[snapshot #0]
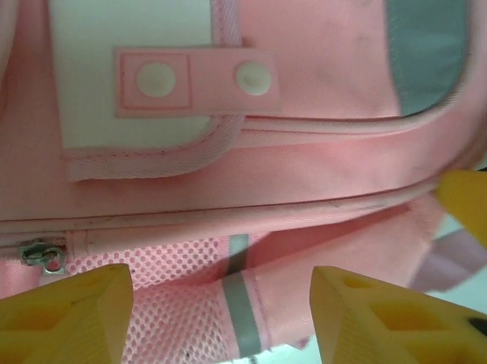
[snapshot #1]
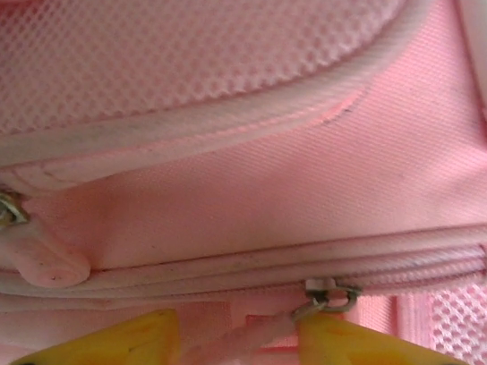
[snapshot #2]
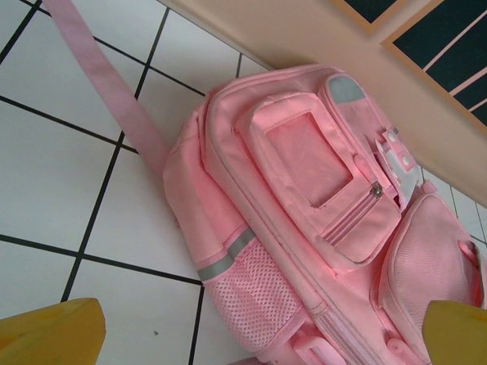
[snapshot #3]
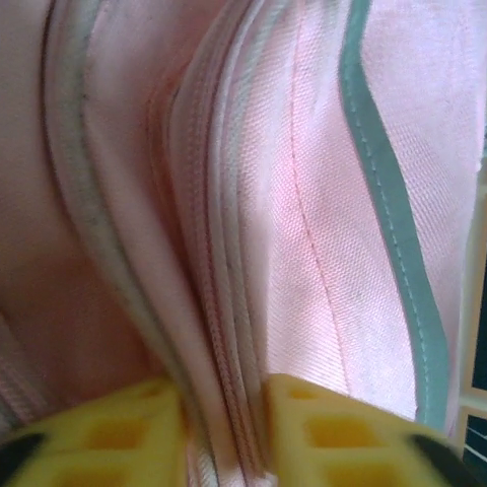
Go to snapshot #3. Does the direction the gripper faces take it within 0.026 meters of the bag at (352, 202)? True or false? false
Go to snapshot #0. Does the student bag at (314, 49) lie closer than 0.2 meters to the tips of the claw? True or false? true
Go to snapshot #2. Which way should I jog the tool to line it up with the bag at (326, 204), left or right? right
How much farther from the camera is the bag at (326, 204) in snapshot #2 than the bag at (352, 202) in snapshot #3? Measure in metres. 0.151 meters
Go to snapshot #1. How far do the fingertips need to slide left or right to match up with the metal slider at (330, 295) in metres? right 0.022 meters
